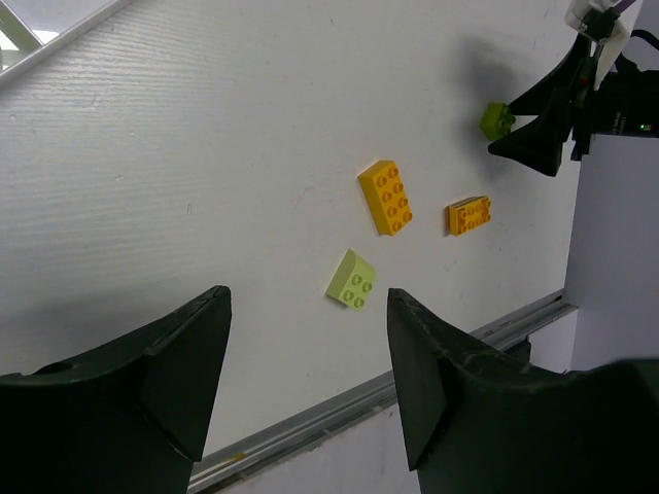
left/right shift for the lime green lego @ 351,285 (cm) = right 3.1
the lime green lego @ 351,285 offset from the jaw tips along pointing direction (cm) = 12.5
